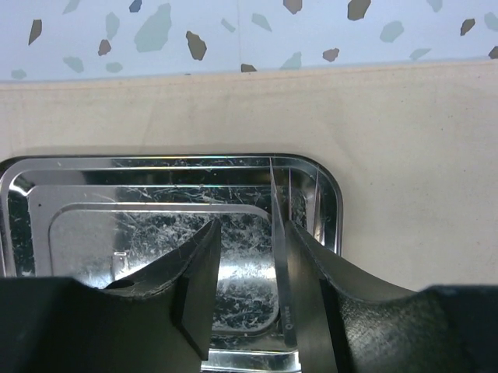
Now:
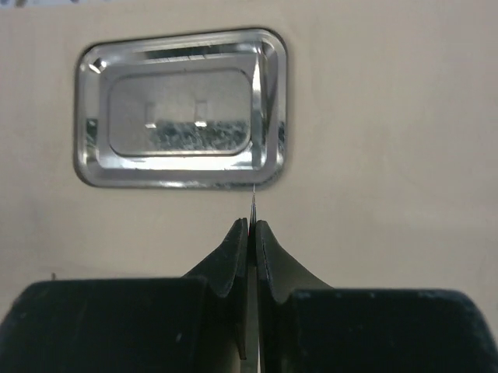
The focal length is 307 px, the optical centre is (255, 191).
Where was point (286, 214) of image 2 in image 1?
out of view
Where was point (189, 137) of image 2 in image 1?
hidden
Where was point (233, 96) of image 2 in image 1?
[251, 252]
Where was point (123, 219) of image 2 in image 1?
out of view
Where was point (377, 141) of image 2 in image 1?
hidden
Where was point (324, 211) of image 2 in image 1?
out of view
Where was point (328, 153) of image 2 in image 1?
hidden
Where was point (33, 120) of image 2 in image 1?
out of view
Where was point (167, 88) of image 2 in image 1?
[143, 231]
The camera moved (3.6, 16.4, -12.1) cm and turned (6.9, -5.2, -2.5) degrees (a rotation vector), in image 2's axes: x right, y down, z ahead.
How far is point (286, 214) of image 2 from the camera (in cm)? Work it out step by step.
In image 1: out of view, so can't triangulate
Estimated depth: about 30.6 cm
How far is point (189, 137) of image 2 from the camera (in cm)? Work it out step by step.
In image 1: hidden, so can't triangulate
Estimated depth: about 32.8 cm
